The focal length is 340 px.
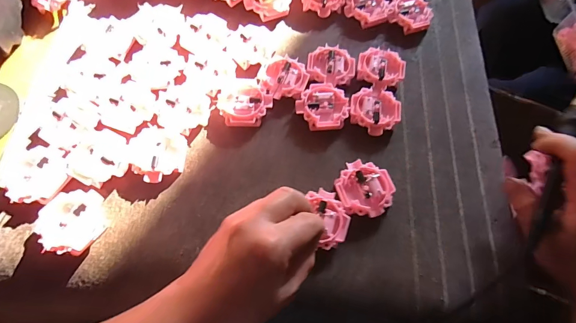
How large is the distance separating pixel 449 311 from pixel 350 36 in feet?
1.027

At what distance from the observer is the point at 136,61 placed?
0.369 m

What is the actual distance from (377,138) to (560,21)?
2.026 feet

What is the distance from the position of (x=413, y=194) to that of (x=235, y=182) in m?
0.174

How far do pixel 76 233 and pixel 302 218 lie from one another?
19.7cm

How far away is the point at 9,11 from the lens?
0.375 m

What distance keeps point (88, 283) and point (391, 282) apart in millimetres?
263

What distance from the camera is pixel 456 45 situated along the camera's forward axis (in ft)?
1.371

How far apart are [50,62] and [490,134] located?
0.483 meters

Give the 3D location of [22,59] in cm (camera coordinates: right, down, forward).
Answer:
(-30.0, -11.6, 38.5)

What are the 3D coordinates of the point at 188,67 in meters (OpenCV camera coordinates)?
(-0.108, -0.102, 0.370)

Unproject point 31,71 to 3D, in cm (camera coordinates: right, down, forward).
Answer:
(-28.2, -10.0, 37.5)

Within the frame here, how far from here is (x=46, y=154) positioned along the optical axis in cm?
32.0

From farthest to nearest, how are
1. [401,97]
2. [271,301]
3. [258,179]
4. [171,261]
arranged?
[401,97] → [258,179] → [171,261] → [271,301]

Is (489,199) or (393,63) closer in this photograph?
(489,199)

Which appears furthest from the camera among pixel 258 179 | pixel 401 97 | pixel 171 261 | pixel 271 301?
pixel 401 97

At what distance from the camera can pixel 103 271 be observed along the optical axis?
0.964 ft

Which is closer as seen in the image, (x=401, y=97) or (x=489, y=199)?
(x=489, y=199)

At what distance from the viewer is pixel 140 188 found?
317 mm

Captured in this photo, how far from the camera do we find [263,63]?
380 millimetres

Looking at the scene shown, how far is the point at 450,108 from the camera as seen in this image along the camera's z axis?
1.245 feet

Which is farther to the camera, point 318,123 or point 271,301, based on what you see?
point 318,123

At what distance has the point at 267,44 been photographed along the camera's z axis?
38.9 centimetres
